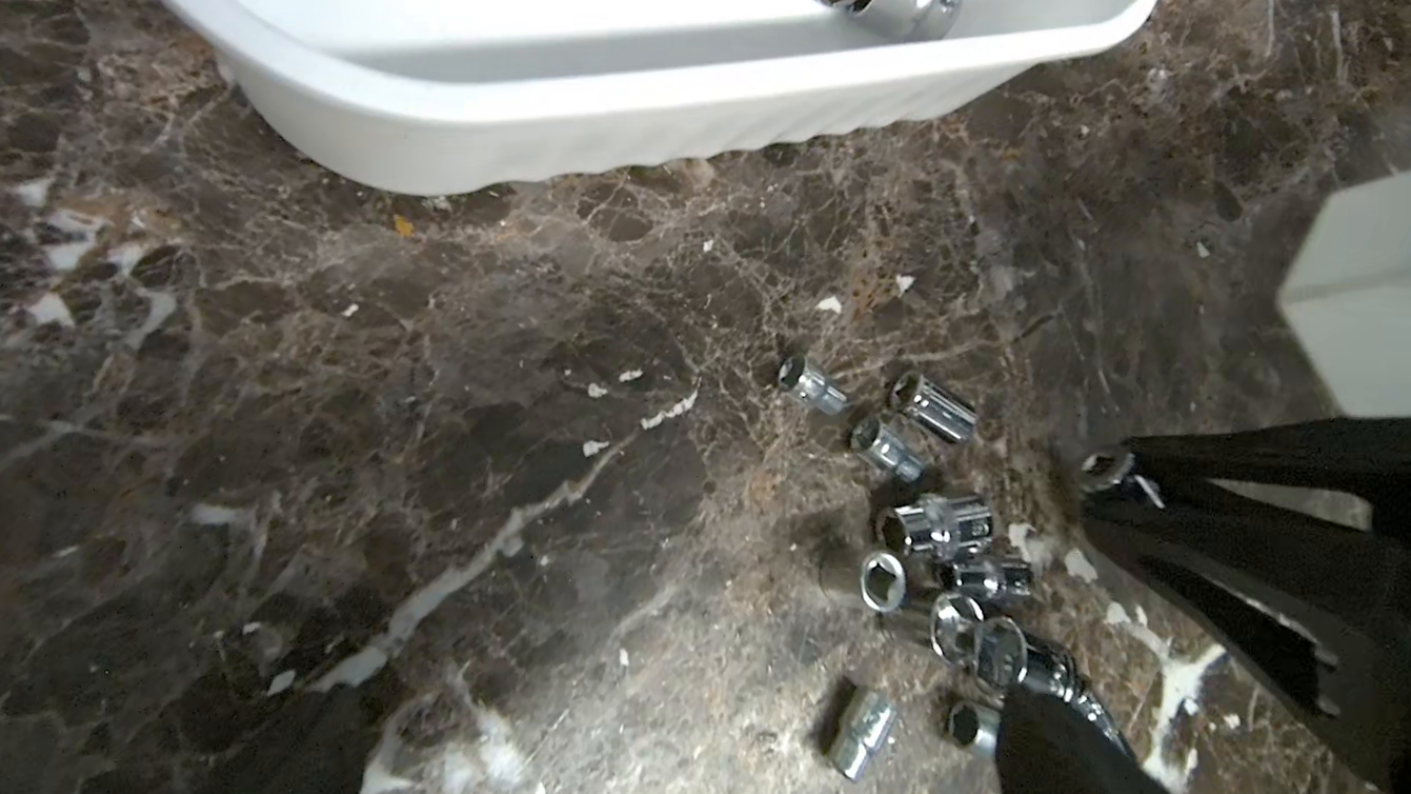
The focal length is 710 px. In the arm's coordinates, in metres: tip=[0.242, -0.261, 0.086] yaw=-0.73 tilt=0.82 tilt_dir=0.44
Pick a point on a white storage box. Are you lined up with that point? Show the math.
White storage box: at (683, 82)
Going straight down, the gripper lands at: (569, 650)
Gap right in the picture ≈ 0.001 m
Gap up in the picture ≈ 0.096 m
Picture right, in the arm's axes = (cos(yaw), sin(yaw)) = (cos(-0.73), sin(-0.73)) = (0.745, -0.667)
Picture up, in the arm's axes = (-sin(yaw), cos(yaw)) = (0.667, 0.745)
Move = gap right × picture right + gap up × picture up = 0.001 × (0.745, -0.667) + 0.096 × (0.667, 0.745) = (0.065, 0.071) m
Goal = tip + move = (0.242, -0.261) + (0.065, 0.071) = (0.307, -0.190) m
Length of the move = √(0.065² + 0.071²) = 0.096 m
Lined up (within 0.02 m)? 0.096 ≥ 0.02, so no
